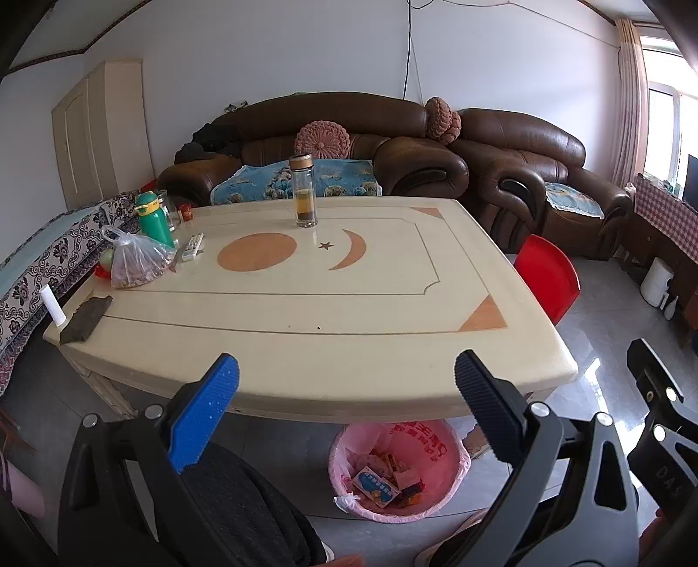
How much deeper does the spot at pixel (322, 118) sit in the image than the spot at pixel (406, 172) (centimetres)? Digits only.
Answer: 36.5
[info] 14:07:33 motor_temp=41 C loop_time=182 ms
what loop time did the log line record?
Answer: 182 ms
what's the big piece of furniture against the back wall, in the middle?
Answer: it's a brown leather-look sofa.
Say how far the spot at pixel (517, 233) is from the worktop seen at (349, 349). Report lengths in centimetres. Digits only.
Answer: 150.7
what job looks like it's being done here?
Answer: it looks like someone may be about to tidy up the table with a pair of grippers, though nothing is being held yet.
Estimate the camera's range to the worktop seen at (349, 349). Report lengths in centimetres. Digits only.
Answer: 39.7
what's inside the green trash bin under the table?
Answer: the bin under the table is actually pink, and it has some wrappers and other trash in it.
